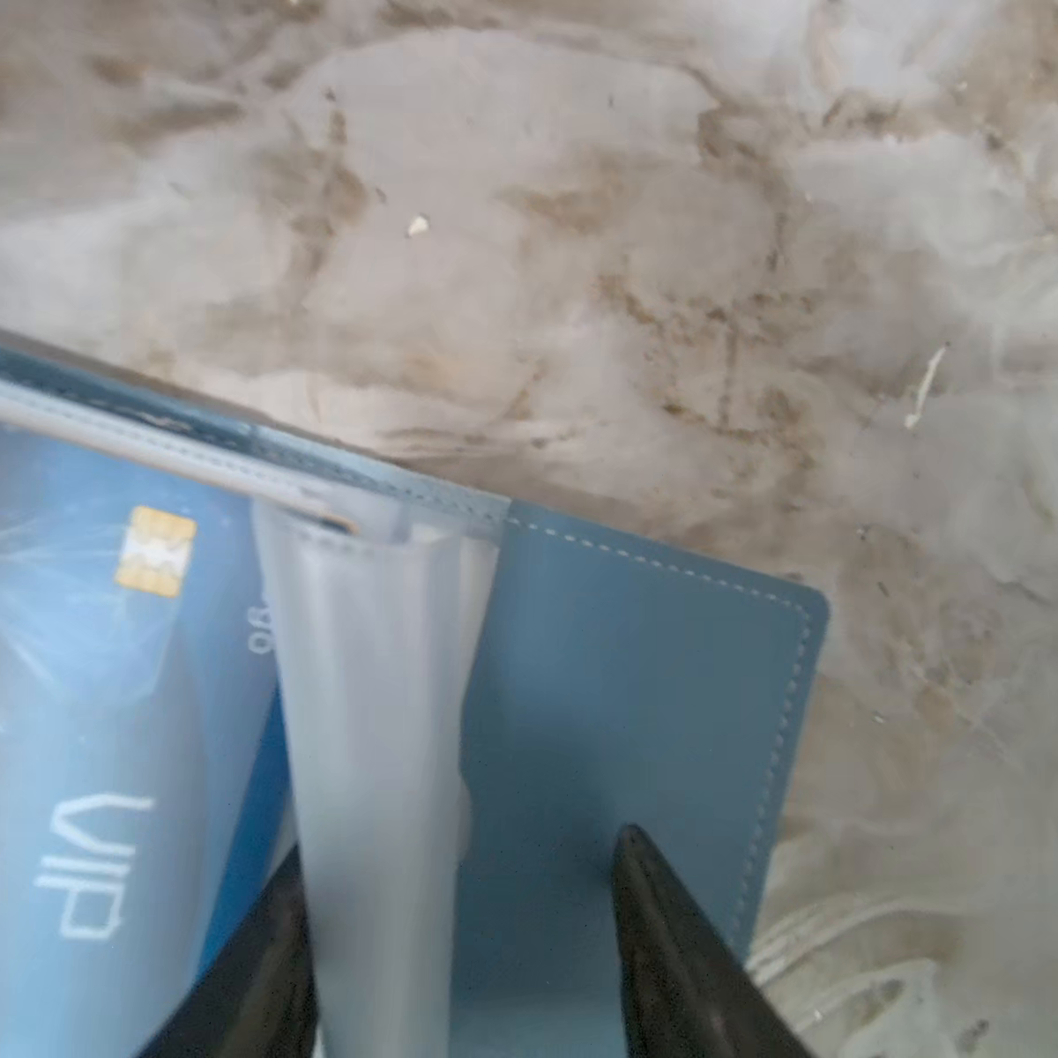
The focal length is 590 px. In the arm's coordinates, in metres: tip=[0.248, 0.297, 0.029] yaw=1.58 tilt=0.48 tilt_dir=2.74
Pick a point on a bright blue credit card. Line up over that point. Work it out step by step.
Bright blue credit card: at (67, 795)
Spot straight below the gripper: (473, 848)
Error right in the image ≈ -0.059 m
Error up in the image ≈ 0.015 m
Image right, in the arm's axes = (cos(yaw), sin(yaw)) = (cos(1.58), sin(1.58)) = (-0.009, 1.000)
Image up, in the arm's axes = (-sin(yaw), cos(yaw)) = (-1.000, -0.009)
Move = error right × image right + error up × image up = -0.059 × (-0.009, 1.000) + 0.015 × (-1.000, -0.009) = (-0.014, -0.059) m
New position = tip + move = (0.248, 0.297) + (-0.014, -0.059) = (0.234, 0.238) m
Length of the move = √((-0.014)² + (-0.059)²) = 0.061 m
Lined up before moving (within 0.02 m)? 0.061 ≥ 0.02, so no
